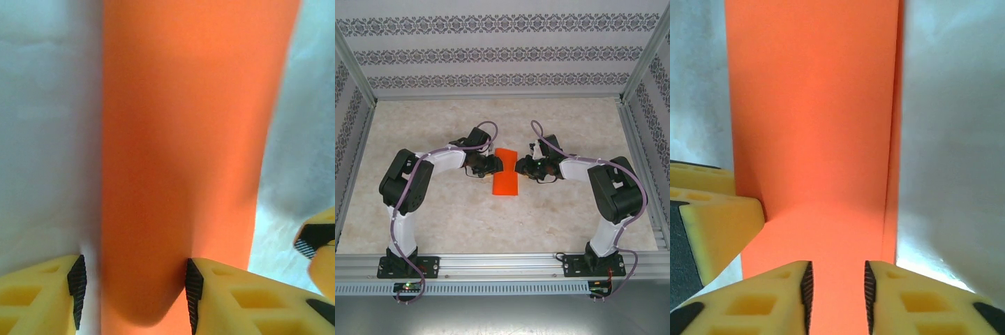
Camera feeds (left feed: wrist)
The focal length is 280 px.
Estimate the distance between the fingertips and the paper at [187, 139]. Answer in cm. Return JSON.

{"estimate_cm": 5.0}

